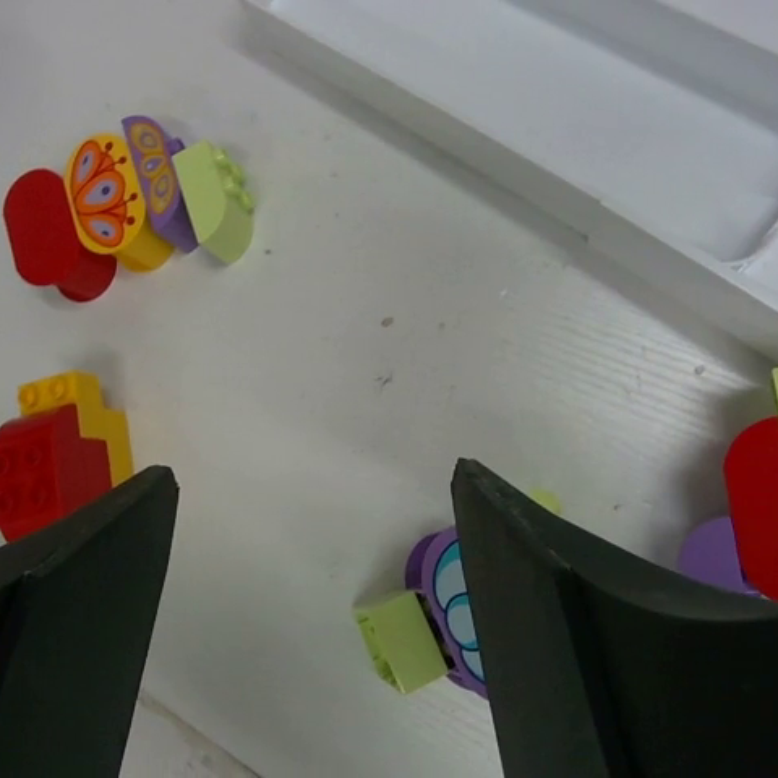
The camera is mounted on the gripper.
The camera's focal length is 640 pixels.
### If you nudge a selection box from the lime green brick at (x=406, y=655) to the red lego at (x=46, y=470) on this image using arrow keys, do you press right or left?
left

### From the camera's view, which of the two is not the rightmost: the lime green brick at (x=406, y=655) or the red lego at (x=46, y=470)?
the red lego

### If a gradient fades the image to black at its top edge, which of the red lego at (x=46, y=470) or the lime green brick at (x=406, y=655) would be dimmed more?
the red lego

